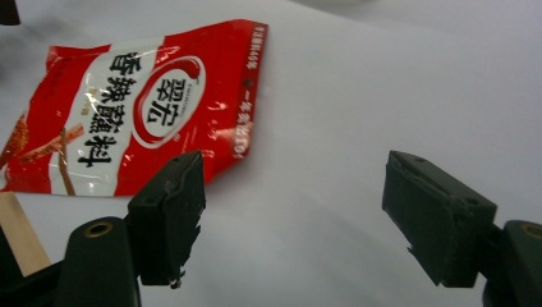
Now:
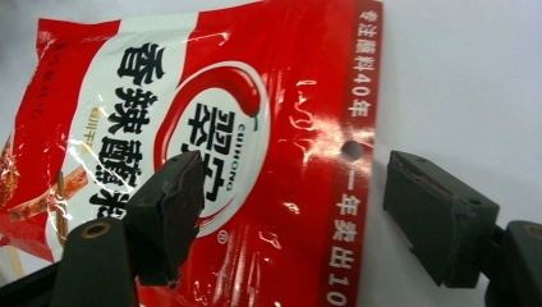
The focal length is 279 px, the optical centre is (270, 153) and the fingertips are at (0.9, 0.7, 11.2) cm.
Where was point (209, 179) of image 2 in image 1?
[169, 115]
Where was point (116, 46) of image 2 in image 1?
[108, 57]
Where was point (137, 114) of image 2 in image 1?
[122, 90]
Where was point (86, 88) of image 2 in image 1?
[85, 80]
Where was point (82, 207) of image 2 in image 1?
[79, 148]
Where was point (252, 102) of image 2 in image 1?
[196, 72]
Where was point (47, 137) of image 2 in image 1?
[55, 108]
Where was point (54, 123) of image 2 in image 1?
[61, 100]
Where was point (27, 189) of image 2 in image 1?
[37, 141]
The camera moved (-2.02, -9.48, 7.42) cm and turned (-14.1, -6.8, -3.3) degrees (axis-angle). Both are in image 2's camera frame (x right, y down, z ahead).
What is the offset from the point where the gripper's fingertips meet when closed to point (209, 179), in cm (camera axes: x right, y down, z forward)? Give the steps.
In image 1: (169, 115)
Lens distortion: small
Without the rotation = (169, 115) rotated by (14.1, 6.8, 3.3) degrees = (204, 39)
Shift in y = 39 - 179 = -140 px
Pixels from centre = 39 - 153 = -114 px
Depth = (focal length * move down - pixels from centre * move ahead) / shift = (279 * (-9.48) - (-114) * 7.42) / (-140) = (-2644.92 - (-845.88)) / (-140) = -1799.04 / (-140) = 12.9 cm
Right of the camera = (x - centre x) * depth / focal length = (209 - 270) * 12.9 / 279 = -2.8 cm
Down from the camera = (y - centre y) * depth / focal length = (179 - 153) * 12.9 / 279 = 1.2 cm
From the fingertips = (right, down, depth) - fingertips = (-2.8, 1.2, 12.9) - (0.9, 0.7, 11.2) = (-3.7, 0.5, 1.7) cm
If I closed now, would that point be between the fingertips? maybe
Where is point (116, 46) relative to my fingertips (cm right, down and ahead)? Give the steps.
In image 1: (108, 57)
Lens distortion: small
Without the rotation = (108, 57) rotated by (14.1, 6.8, 3.3) degrees = (141, -29)
Shift in y = -29 - 46 = -75 px
Pixels from centre = -29 - 153 = -182 px
Depth = (focal length * move down - pixels from centre * move ahead) / shift = (279 * (-9.48) - (-182) * 7.42) / (-75) = (-2644.92 - (-1350.44)) / (-75) = -1294.48 / (-75) = 17.3 cm
Right of the camera = (x - centre x) * depth / focal length = (116 - 270) * 17.3 / 279 = -9.5 cm
Down from the camera = (y - centre y) * depth / focal length = (46 - 153) * 17.3 / 279 = -6.6 cm
From the fingertips = (right, down, depth) - fingertips = (-9.5, -6.6, 17.3) - (0.9, 0.7, 11.2) = (-10.4, -7.3, 6.1) cm
If I closed now, would that point be between the fingertips? no
